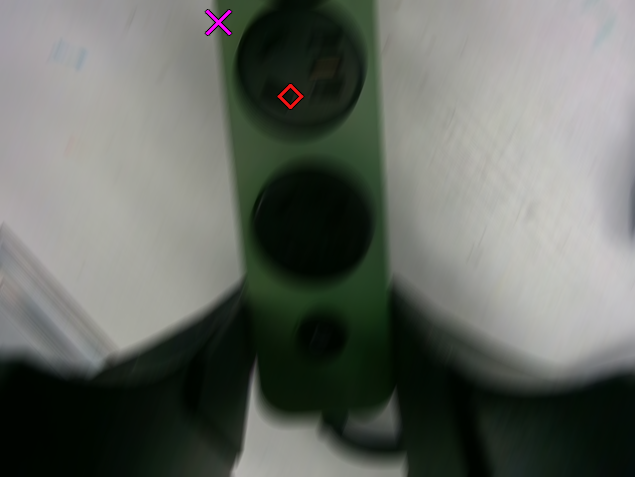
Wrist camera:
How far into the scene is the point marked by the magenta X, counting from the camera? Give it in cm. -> Roughly 11.0 cm from the viewpoint.
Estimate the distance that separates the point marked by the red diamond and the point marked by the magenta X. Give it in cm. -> Roughly 3.0 cm in a straight line.
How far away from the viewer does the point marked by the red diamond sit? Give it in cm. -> The camera is 10.9 cm from the point marked by the red diamond.
